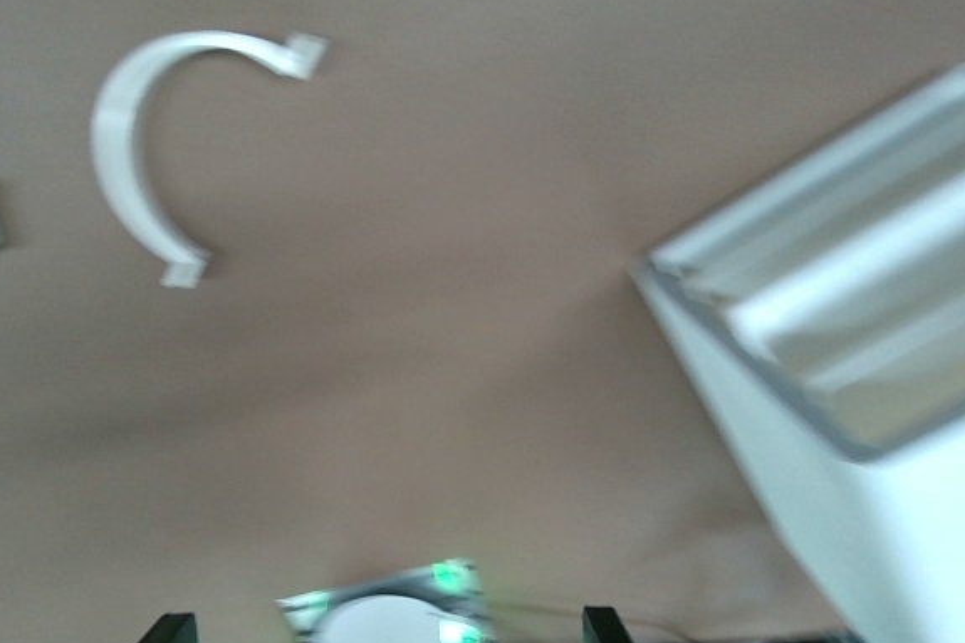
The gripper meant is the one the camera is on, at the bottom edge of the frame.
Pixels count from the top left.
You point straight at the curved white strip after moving 7.4 inches left and 9.2 inches up.
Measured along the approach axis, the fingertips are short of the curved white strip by 10.9 inches.
